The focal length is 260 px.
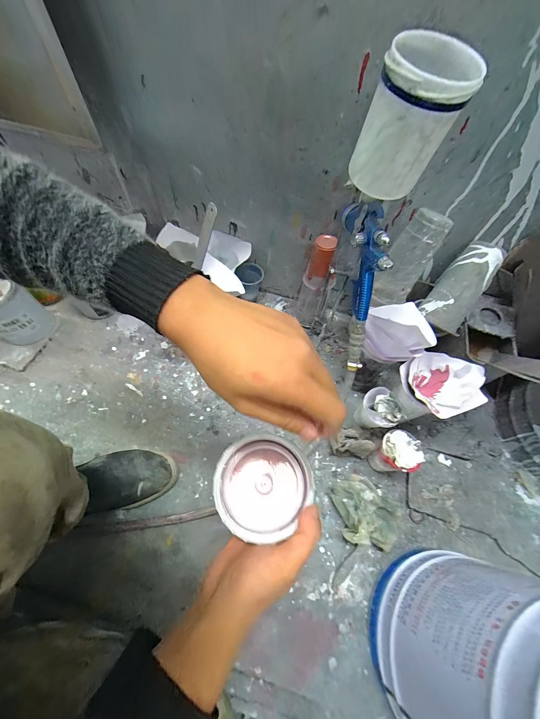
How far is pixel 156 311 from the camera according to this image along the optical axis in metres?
0.178

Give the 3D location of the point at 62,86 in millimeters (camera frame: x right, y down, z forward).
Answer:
(-297, -392, 379)

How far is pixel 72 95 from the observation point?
1.231 feet

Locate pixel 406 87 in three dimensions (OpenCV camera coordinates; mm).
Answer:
(124, -247, 240)

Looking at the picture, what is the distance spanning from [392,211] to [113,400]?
686mm

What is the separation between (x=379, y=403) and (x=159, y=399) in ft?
1.533

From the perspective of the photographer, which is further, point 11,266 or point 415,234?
point 415,234

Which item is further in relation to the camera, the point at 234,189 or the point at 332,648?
the point at 234,189

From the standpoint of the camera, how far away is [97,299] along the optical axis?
0.645 feet

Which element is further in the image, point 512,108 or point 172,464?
point 172,464

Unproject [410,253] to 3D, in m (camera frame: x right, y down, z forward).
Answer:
(0.252, -0.190, 0.473)

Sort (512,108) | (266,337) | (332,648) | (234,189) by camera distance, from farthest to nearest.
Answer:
(234,189) > (332,648) > (512,108) > (266,337)

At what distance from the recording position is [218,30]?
45.4 centimetres

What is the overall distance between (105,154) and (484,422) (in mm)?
977

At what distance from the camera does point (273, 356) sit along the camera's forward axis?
177mm

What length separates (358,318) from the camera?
1.424ft

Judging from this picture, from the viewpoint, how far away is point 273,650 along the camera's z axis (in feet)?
1.387

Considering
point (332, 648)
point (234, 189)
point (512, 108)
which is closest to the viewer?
point (512, 108)

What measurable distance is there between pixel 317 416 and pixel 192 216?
2.015ft

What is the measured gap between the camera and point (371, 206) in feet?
1.187

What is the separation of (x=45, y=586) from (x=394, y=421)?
64.7 centimetres

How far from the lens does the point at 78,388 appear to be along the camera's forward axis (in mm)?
590

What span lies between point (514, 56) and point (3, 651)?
0.851 meters
